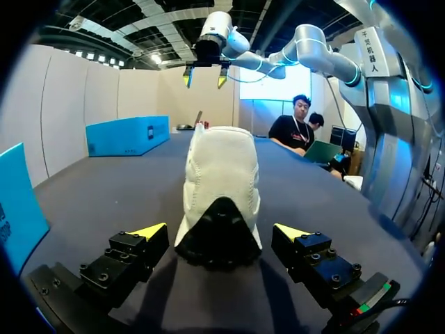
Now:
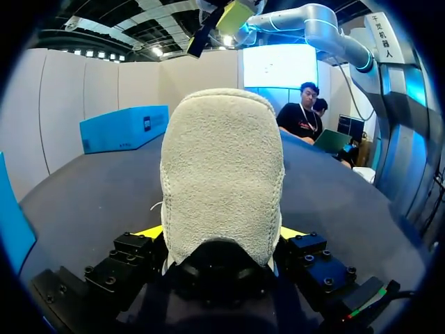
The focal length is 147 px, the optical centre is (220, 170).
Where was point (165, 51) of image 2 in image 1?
[163, 59]
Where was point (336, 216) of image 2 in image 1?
[316, 212]
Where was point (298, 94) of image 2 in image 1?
[291, 106]
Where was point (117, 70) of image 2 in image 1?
[117, 76]
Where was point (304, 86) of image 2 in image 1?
[297, 98]
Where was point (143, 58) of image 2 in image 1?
[142, 64]
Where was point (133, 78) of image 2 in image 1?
[133, 86]
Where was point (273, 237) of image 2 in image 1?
[259, 208]
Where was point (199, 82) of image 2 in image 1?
[197, 93]
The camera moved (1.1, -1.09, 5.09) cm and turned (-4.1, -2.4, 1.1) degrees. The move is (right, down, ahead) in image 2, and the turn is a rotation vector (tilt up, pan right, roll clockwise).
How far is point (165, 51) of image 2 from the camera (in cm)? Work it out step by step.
In image 1: (163, 59)
Lens distortion: too large to triangulate
Depth ≈ 403.0 cm
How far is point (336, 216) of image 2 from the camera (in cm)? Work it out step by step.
In image 1: (316, 212)
Lens distortion: too large to triangulate
Depth ≈ 14.7 cm
